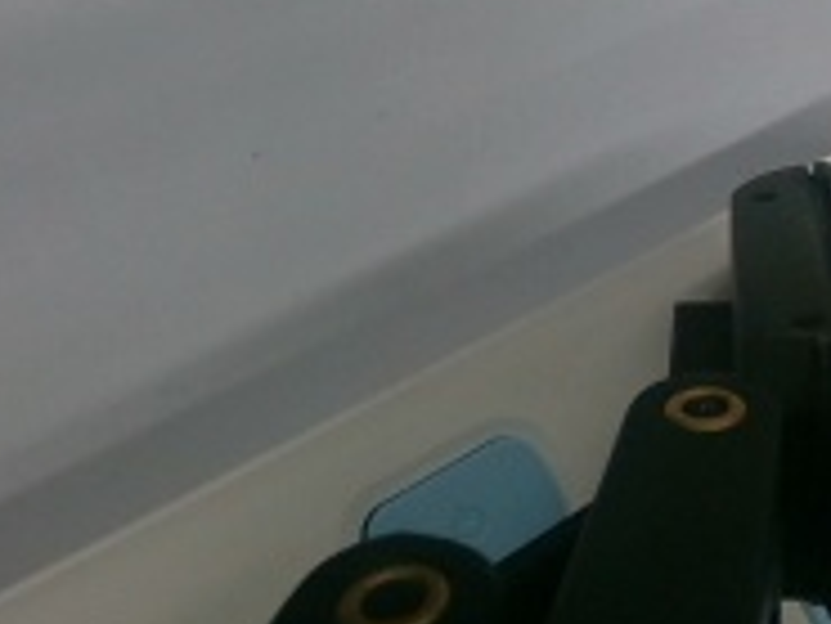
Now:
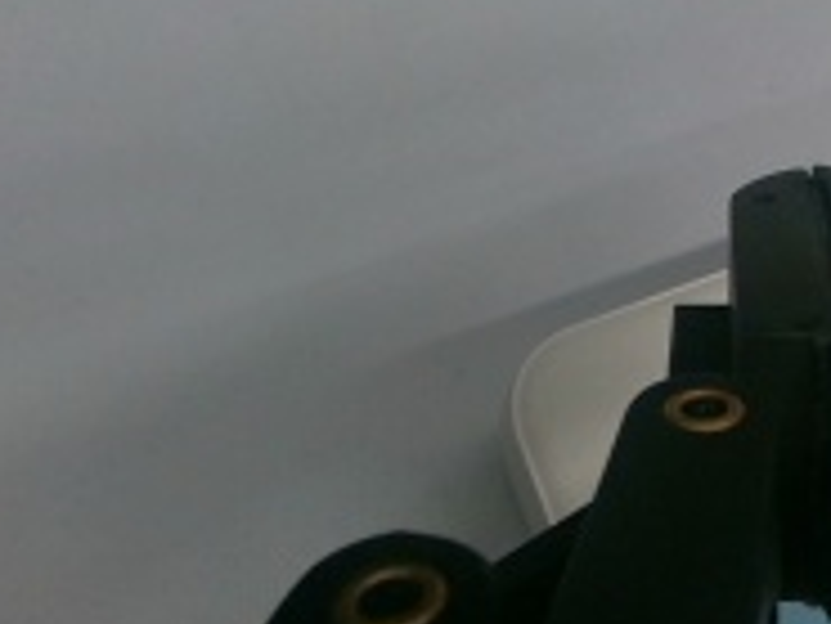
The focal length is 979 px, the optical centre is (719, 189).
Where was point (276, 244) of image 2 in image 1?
out of view
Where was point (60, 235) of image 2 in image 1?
out of view
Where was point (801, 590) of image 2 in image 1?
on the gripper
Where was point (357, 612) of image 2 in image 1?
on the gripper
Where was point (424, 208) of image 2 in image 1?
out of view
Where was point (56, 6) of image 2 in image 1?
out of view
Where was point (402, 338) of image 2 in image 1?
out of view
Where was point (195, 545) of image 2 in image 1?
out of view
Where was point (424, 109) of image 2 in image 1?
out of view
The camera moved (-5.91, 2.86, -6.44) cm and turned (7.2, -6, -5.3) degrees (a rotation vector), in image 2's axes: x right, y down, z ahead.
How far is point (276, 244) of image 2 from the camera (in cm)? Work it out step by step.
In image 1: out of view, so can't triangulate
Estimated depth ≈ 16.4 cm
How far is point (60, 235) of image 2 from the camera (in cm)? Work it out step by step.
In image 1: out of view, so can't triangulate
Estimated depth ≈ 15.7 cm
